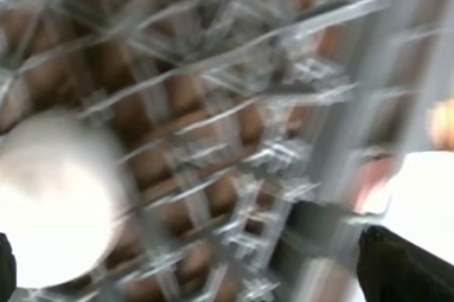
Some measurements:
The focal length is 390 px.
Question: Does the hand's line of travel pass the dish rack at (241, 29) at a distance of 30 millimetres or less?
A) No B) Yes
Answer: A)

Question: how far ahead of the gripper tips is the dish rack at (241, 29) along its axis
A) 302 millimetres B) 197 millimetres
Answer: B)

